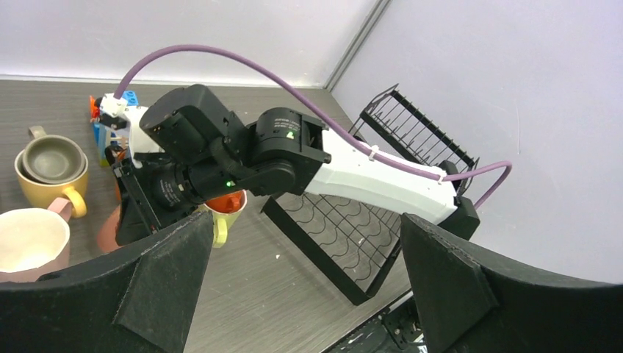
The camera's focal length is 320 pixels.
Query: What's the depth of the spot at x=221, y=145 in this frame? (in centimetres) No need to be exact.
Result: 30 cm or so.
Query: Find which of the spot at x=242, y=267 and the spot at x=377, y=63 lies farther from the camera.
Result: The spot at x=377, y=63 is deeper.
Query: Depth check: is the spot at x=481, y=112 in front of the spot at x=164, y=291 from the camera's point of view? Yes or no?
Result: No.
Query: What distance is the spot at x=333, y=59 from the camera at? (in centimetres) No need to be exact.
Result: 109 cm from the camera.
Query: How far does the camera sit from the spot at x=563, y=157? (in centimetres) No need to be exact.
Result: 72 cm from the camera.
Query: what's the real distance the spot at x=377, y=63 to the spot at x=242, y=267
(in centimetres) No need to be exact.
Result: About 78 cm apart.
